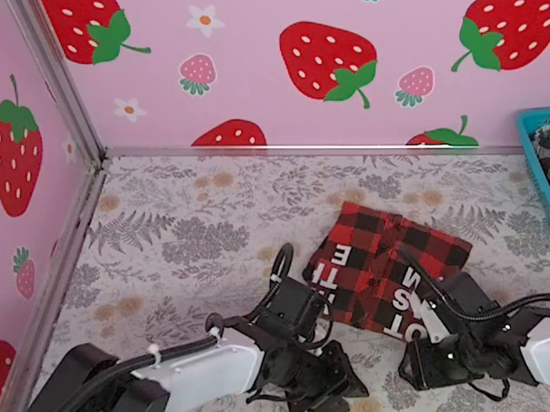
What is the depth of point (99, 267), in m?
1.064
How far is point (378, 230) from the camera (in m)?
1.037
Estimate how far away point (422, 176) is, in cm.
120.3
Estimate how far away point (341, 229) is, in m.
1.071
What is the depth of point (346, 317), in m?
0.967
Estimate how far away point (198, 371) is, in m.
0.572
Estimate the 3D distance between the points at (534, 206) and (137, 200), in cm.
74.8
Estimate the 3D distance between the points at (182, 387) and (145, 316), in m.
0.503
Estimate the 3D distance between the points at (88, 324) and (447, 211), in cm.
64.8
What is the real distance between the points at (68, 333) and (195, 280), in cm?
21.2
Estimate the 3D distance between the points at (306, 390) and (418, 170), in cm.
55.5
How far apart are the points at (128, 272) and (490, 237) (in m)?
0.637
